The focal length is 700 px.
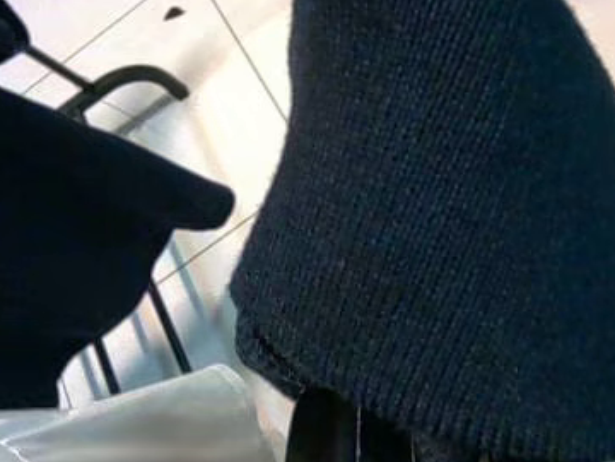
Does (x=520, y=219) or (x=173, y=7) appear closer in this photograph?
(x=520, y=219)

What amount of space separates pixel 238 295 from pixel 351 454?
0.02 metres

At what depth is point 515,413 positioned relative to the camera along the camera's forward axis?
6.5 cm

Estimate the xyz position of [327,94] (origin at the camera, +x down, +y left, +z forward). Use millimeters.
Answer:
(-14, -2, 72)

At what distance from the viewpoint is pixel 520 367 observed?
0.214 feet

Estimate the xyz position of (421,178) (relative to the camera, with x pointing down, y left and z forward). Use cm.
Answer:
(-0.5, -1.1, 6.5)

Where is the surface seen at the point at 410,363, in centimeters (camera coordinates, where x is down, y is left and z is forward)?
(1.3, -1.0, 6.7)

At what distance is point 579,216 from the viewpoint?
67 mm

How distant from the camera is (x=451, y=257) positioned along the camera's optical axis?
0.07 m

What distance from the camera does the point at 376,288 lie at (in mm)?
68

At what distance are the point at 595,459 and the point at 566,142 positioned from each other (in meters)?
0.03

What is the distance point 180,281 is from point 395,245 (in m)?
1.10

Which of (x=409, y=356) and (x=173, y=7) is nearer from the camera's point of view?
(x=409, y=356)

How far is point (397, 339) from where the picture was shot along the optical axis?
0.221 ft

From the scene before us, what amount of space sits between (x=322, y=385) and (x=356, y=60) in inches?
1.30

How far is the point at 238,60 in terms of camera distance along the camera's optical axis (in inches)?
48.26

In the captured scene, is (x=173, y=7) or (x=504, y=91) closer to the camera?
(x=504, y=91)

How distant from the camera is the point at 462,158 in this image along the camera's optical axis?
2.54 inches

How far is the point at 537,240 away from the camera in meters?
0.07
